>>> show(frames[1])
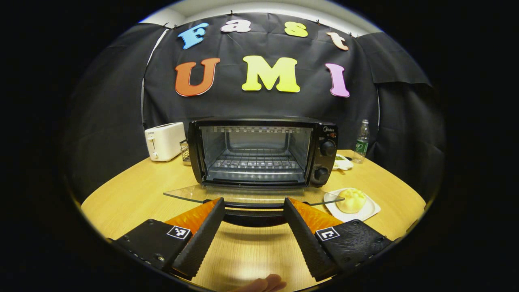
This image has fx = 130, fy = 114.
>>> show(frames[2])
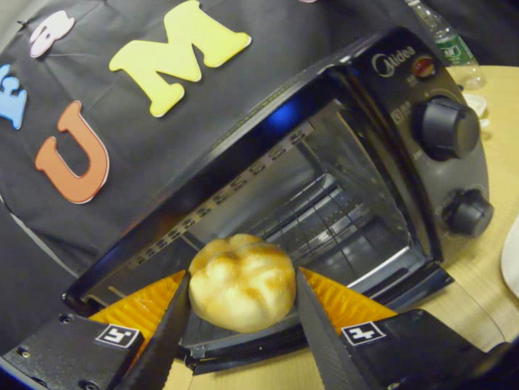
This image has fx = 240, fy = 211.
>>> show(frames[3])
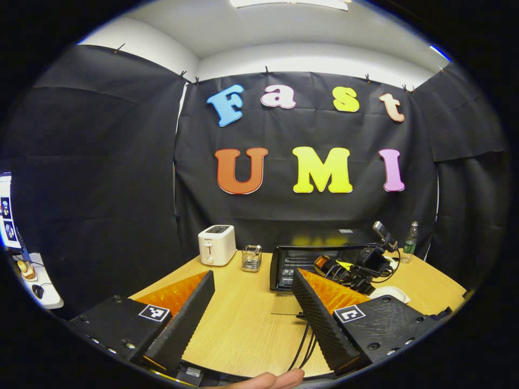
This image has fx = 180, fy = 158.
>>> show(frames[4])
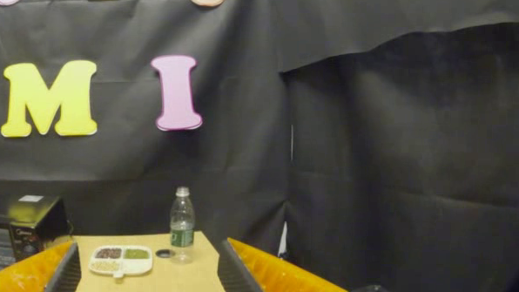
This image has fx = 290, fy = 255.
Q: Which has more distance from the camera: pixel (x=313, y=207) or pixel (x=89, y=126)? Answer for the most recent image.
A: pixel (x=313, y=207)
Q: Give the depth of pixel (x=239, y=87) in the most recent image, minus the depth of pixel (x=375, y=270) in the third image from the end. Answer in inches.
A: 33.4 inches
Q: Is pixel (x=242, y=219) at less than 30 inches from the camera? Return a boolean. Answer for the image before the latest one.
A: false
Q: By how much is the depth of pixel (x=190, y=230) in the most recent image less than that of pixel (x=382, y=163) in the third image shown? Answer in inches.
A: 7.2 inches
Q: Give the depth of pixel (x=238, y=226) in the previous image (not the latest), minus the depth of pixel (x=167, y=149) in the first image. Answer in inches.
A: 19.6 inches
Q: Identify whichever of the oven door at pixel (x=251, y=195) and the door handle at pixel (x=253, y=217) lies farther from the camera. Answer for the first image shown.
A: the oven door
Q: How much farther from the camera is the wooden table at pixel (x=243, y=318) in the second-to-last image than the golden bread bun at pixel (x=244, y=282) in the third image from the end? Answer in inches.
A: 8.1 inches
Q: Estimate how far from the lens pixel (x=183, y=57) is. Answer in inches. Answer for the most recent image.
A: 36.8 inches
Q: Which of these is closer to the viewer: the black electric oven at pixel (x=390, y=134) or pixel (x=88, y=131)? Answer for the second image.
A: the black electric oven at pixel (x=390, y=134)
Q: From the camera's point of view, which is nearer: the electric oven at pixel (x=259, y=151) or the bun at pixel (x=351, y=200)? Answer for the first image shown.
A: the bun
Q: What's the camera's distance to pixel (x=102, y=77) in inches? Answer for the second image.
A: 18.9 inches
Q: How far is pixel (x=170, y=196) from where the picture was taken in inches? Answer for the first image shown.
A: 9.8 inches
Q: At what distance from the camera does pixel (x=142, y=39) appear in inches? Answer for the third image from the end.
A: 18.0 inches
